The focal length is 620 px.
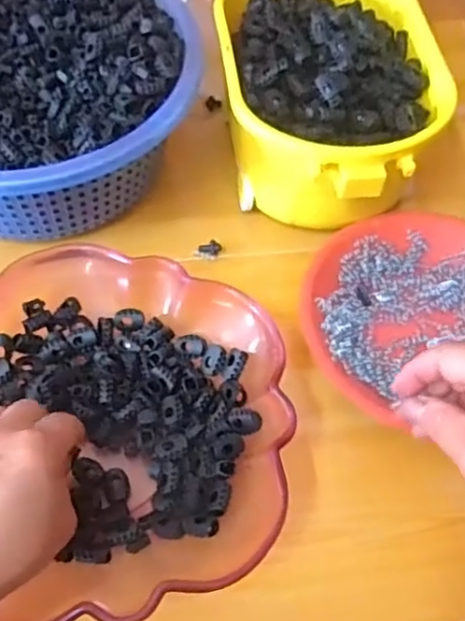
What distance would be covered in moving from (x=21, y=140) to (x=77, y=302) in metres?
0.119

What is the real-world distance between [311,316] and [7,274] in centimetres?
21.7

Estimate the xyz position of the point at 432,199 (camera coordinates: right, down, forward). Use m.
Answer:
(0.182, -0.098, 0.591)

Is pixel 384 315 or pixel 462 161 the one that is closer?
pixel 384 315

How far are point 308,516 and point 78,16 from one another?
0.420 meters

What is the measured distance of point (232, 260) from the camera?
0.513 metres

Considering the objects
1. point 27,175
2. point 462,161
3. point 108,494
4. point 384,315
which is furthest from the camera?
point 462,161

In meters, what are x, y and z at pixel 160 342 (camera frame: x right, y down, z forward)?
(-0.051, 0.023, 0.427)

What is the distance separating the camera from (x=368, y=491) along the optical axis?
1.380ft

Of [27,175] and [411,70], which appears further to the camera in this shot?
[411,70]

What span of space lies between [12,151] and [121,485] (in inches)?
9.53

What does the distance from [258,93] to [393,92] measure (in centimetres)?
10.7

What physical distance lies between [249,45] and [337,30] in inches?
2.81

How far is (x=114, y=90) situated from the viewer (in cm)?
47.0

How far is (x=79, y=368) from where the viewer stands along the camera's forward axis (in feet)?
1.403

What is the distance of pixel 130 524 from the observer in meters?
0.372

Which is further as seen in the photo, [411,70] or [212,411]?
[411,70]

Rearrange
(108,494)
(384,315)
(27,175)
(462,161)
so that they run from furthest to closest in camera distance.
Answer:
(462,161) → (384,315) → (27,175) → (108,494)

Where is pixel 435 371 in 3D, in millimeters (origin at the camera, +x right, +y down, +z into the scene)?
(110, 34, 340)

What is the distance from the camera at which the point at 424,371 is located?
343 millimetres

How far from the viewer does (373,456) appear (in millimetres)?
430

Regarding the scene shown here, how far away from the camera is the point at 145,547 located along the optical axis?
14.26 inches

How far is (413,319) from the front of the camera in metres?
0.483
